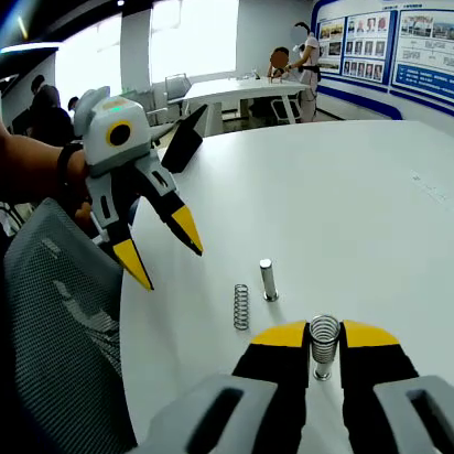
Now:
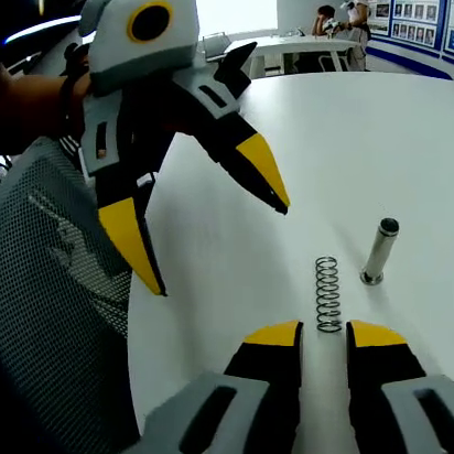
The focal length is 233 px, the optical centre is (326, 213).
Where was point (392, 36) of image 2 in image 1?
[343, 74]
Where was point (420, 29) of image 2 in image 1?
[369, 65]
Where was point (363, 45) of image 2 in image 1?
[313, 87]
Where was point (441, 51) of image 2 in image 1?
[389, 85]
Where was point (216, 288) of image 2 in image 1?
[179, 306]
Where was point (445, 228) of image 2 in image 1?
[335, 261]
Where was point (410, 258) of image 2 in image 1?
[303, 283]
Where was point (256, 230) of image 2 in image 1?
[203, 269]
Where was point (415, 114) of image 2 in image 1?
[336, 165]
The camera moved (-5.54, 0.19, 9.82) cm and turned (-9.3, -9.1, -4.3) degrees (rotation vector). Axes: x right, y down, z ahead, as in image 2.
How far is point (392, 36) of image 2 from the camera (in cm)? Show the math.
In image 1: (343, 74)
Lens distortion: too large to triangulate
Depth by eye ≈ 263.4 cm
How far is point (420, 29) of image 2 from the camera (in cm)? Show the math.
In image 1: (369, 65)
Lens distortion: too large to triangulate
Depth by eye ≈ 209.9 cm
